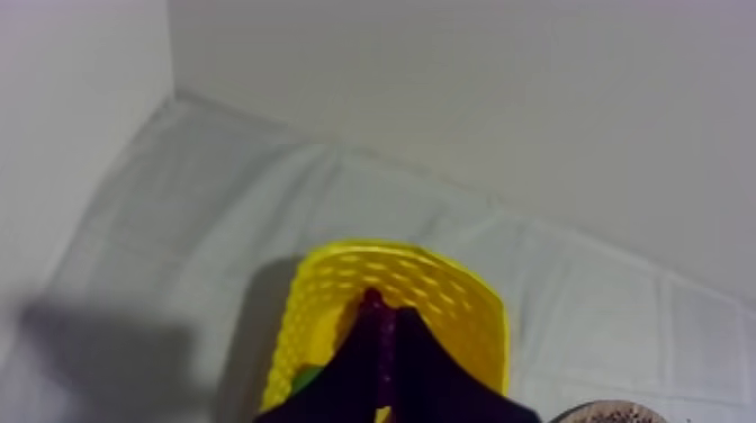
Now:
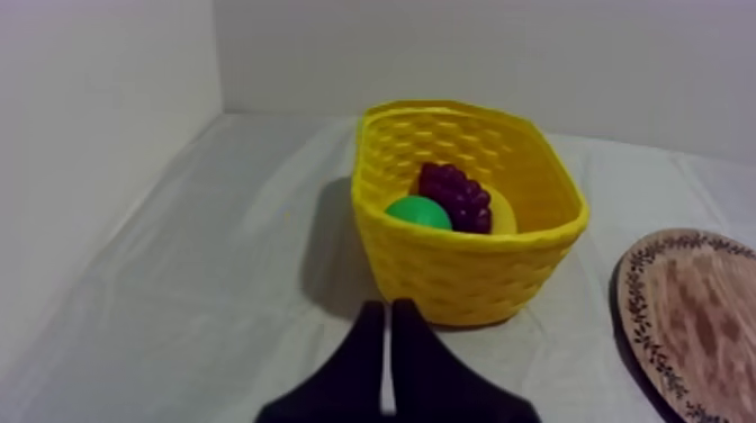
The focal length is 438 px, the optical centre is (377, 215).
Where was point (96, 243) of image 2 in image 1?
[21, 305]
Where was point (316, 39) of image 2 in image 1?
[288, 43]
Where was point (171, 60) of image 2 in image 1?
[100, 66]
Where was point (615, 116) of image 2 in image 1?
[609, 215]
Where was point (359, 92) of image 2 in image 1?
[328, 113]
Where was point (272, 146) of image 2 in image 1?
[213, 177]
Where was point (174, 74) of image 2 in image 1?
[105, 80]
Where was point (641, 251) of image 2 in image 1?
out of view
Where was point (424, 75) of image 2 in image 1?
[409, 118]
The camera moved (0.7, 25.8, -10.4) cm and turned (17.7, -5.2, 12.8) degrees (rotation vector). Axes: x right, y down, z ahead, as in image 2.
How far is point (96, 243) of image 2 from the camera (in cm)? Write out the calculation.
Same point in image 1: (21, 305)
Lens distortion: too large to triangulate
Depth ≈ 43.5 cm
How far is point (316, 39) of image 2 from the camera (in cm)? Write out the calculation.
Same point in image 1: (288, 43)
Lens distortion: too large to triangulate
Depth ≈ 66.4 cm
